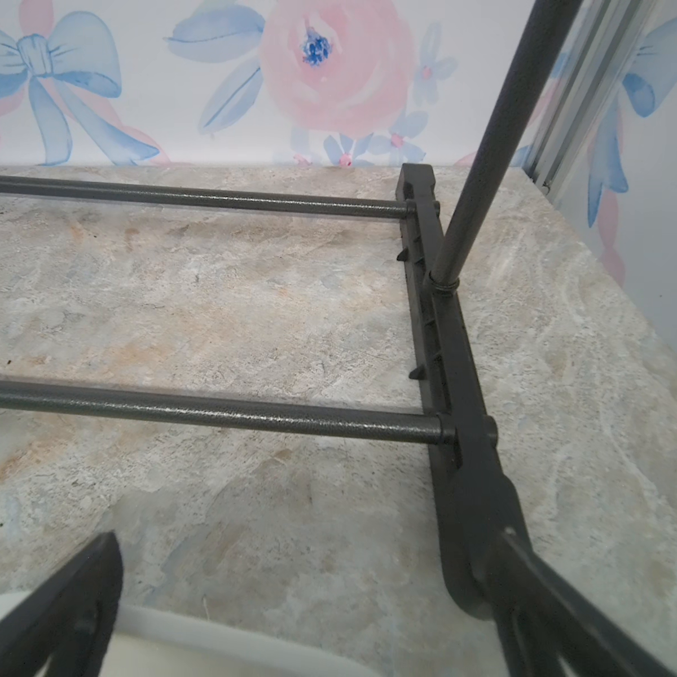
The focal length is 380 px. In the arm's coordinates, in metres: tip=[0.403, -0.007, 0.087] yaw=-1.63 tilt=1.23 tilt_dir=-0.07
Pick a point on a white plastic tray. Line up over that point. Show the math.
White plastic tray: at (170, 627)
Spot straight below the gripper: (310, 616)
Gap right in the image ≈ -0.035 m
Gap up in the image ≈ -0.013 m
Image right, in the arm's axes = (cos(yaw), sin(yaw)) = (cos(-1.63), sin(-1.63)) = (-0.059, -0.998)
Image up, in the arm's axes = (-sin(yaw), cos(yaw)) = (0.998, -0.059)
Move = gap right × image right + gap up × image up = -0.035 × (-0.059, -0.998) + (-0.013) × (0.998, -0.059) = (-0.011, 0.036) m
Target = tip + move = (0.403, -0.007) + (-0.011, 0.036) = (0.392, 0.029) m
Distance to move = √((-0.011)² + 0.036²) = 0.038 m
Lined up before the move (within 0.02 m)? 0.038 ≥ 0.02, so no
